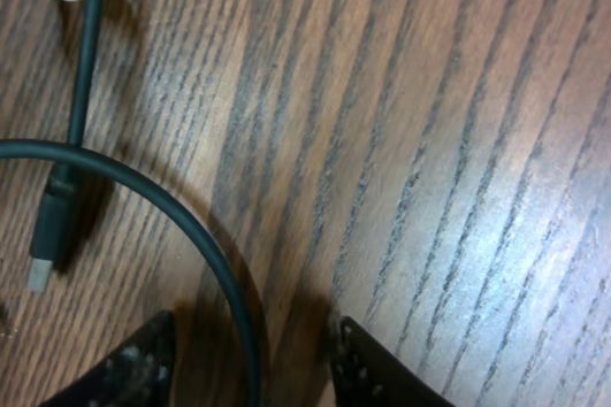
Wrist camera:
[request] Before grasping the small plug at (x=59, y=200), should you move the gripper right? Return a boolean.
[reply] False
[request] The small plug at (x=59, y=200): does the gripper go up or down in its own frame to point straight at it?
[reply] Up.
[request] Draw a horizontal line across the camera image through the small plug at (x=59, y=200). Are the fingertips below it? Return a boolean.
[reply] True.
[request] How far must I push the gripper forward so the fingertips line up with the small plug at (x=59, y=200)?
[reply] Approximately 0.008 meters.
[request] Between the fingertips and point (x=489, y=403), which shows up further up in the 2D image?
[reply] The fingertips.
